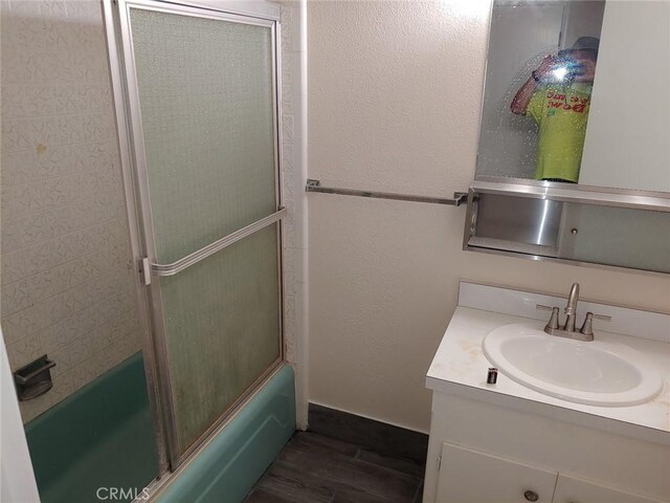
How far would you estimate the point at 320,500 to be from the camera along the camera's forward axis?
1914 millimetres

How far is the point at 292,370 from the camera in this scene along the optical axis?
85.0 inches

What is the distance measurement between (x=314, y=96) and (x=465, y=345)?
0.97m

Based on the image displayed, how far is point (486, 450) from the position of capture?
4.74ft

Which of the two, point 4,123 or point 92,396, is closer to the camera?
point 4,123

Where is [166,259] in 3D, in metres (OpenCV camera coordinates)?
(-0.44, 0.02, 1.37)

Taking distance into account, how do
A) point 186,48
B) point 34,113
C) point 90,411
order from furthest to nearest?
point 90,411 → point 34,113 → point 186,48

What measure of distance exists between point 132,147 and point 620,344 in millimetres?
1463

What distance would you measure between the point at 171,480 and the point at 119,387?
0.68 meters

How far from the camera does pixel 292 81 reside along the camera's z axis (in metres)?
1.80

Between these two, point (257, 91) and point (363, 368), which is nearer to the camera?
point (257, 91)

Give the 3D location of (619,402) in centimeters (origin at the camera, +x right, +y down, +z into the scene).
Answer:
(70, 37, 129)

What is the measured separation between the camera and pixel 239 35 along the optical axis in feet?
5.10

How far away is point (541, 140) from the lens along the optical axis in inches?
61.3

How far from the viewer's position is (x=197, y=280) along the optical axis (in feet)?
5.00

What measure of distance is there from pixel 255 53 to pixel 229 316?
0.85 meters

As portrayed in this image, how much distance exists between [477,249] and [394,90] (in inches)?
23.0

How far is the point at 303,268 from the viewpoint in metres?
2.02

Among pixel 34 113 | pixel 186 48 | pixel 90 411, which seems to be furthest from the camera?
pixel 90 411

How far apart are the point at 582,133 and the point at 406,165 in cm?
54

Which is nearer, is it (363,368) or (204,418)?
(204,418)

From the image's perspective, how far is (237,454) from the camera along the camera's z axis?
1.79 metres

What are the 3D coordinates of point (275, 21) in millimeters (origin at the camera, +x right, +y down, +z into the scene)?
(-194, -754, 1709)
